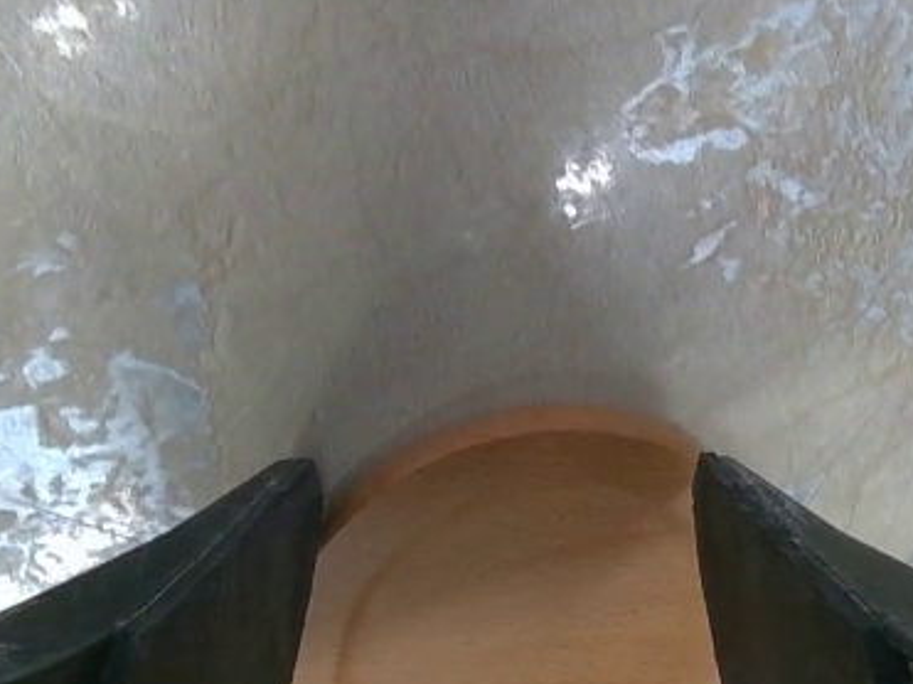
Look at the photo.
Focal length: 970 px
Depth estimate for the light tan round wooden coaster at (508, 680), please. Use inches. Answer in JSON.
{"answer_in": 6.6}

